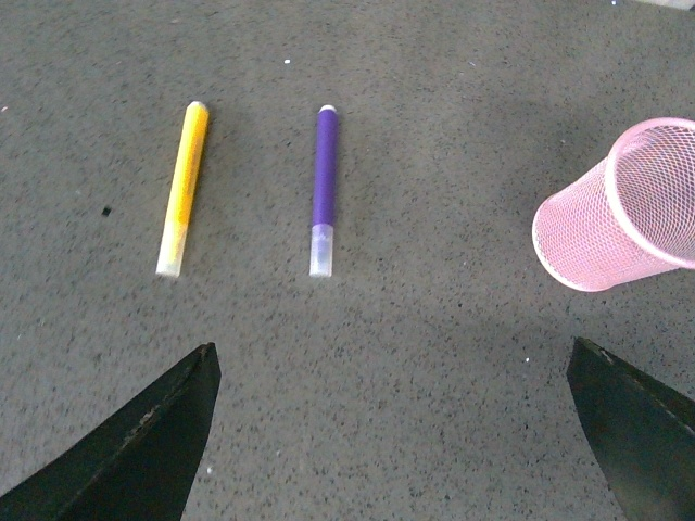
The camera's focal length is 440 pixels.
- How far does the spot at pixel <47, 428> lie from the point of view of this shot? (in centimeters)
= 26.5
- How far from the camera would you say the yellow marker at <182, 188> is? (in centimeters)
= 30.4
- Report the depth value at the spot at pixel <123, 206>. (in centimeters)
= 31.0
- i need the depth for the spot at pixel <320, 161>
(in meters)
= 0.320
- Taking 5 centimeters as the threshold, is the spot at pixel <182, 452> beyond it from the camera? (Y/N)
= Y
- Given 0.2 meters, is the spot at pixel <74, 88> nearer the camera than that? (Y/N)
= N
